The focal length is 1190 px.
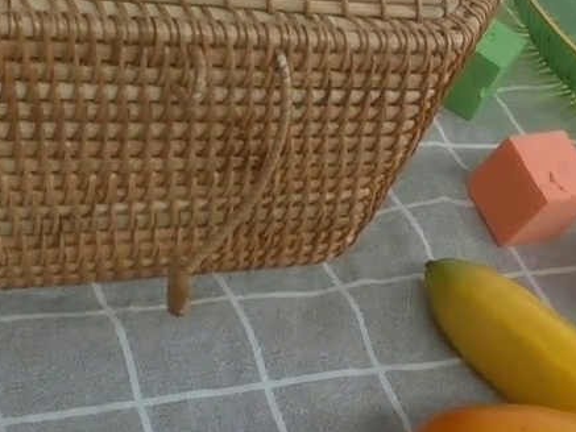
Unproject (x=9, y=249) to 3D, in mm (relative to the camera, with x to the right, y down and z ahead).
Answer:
(-98, 12, 413)

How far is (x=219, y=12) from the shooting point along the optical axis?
37.1cm

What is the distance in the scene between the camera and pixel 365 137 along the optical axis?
1.418ft

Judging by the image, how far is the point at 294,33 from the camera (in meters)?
0.380

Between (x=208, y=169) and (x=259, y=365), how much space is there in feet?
0.265

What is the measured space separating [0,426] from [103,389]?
4.0 centimetres

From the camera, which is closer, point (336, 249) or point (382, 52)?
point (382, 52)

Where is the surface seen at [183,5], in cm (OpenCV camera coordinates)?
(-3.2, -6.5, 36.6)

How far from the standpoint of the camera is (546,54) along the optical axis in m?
0.650

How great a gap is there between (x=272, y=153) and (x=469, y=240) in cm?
16.1

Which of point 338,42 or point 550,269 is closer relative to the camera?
point 338,42

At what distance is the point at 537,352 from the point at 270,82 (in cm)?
14.8

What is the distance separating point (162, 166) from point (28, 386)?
0.088m

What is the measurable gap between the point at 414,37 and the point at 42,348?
0.545 ft

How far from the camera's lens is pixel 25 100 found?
0.366 meters

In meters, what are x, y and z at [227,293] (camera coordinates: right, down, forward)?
(-0.024, 0.030, 0.465)

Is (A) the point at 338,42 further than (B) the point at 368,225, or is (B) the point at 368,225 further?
(B) the point at 368,225

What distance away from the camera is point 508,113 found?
0.626 m

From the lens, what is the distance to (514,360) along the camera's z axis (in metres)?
0.452

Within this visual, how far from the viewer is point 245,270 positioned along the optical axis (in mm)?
477

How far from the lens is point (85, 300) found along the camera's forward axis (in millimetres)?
440
